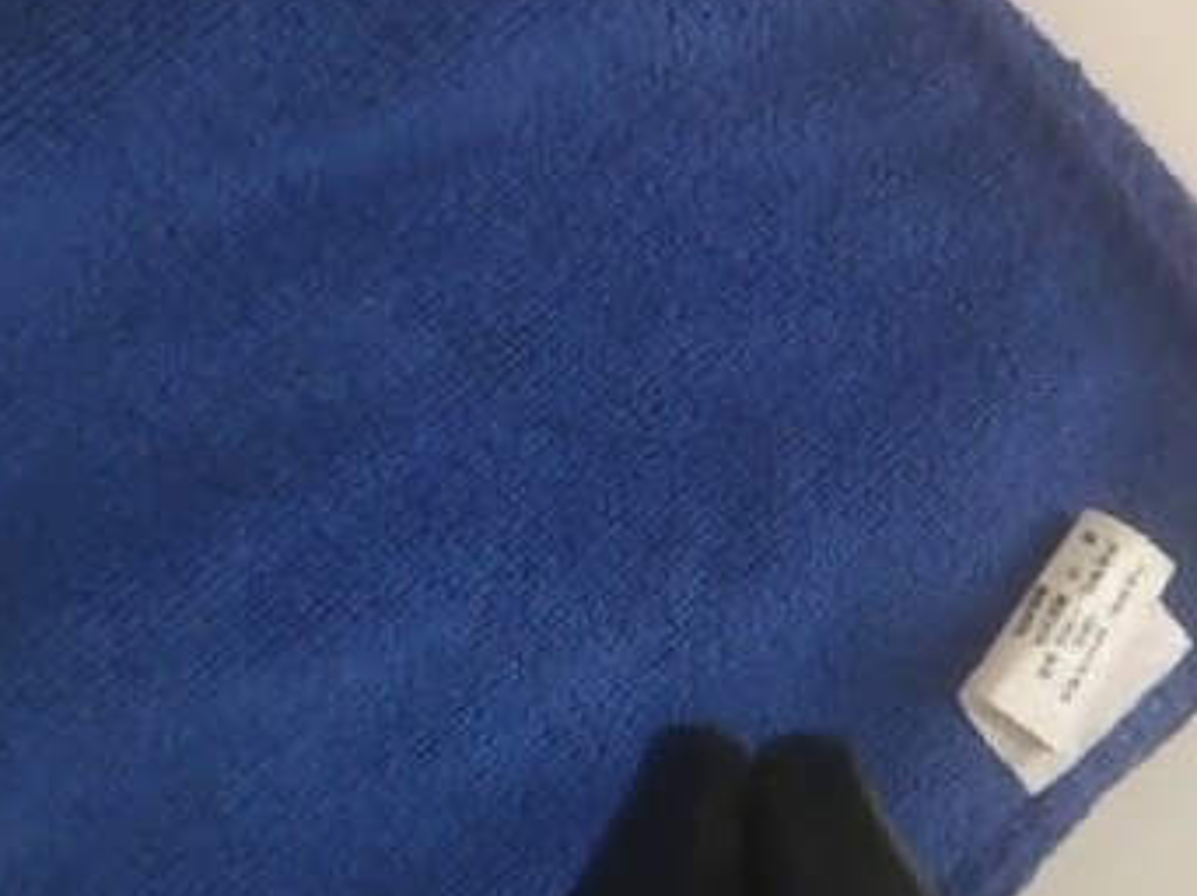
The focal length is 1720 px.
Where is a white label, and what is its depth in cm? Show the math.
Pixel: (1072, 645)
Endpoints: (982, 737), (1165, 554)
Apparent span = sqrt((1165 - 982)**2 + (737 - 554)**2) = 259 px
Physical span ~ 3.0 cm
Distance from the camera = focal length * physical span / apparent span = 1720 * 3.0 / 259 = 19.9 cm
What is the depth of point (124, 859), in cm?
17.1
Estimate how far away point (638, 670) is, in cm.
18.2
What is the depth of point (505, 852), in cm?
18.1
